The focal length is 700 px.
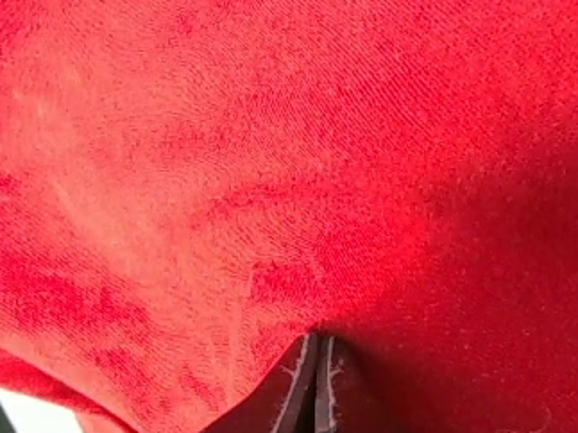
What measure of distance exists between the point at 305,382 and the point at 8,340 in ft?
0.473

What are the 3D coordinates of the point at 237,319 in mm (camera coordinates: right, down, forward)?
(-12, 25, 168)

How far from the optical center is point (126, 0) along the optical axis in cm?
16.8

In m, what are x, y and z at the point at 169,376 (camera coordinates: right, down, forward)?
(-0.033, 0.045, 0.198)

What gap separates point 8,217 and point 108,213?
0.173ft

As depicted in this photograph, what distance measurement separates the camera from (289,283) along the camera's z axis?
0.492 ft

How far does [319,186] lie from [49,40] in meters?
0.098

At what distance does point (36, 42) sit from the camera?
197 millimetres

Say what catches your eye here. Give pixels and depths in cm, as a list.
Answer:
- cloth (369, 102): 12.2 cm

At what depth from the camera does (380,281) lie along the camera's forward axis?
13.1 cm

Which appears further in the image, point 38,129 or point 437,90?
point 38,129

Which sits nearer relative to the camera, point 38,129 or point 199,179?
point 199,179

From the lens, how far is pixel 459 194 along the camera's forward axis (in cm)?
11.4

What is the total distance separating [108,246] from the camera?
0.204m

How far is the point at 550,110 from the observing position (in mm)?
100

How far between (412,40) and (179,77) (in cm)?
6.3

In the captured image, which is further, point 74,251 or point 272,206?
point 74,251

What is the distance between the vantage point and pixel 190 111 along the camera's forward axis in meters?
0.158
